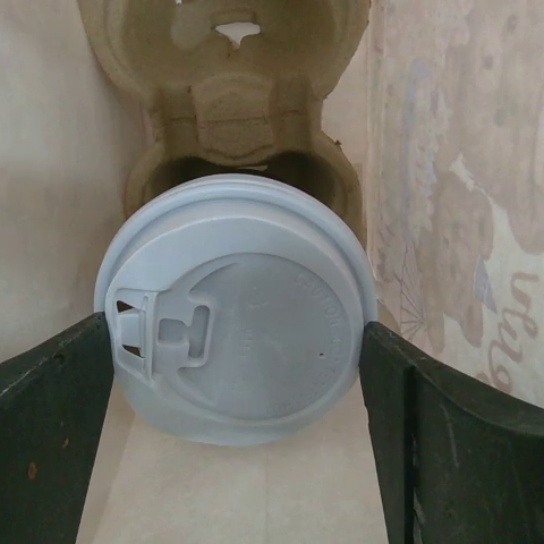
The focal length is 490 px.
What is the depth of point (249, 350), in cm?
13.6
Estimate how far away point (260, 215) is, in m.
0.124
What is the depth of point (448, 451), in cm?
7.9
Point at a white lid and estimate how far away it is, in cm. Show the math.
Position in the image: (235, 289)
Edges: (198, 180), (280, 437)
Size in pixels = √((280 - 198)² + (437 - 180)²) = 270 px
Actual size ≈ 7.8 cm
Depth = focal length × actual size / size in pixels = 490 × 7.8 / 270 = 14.2 cm
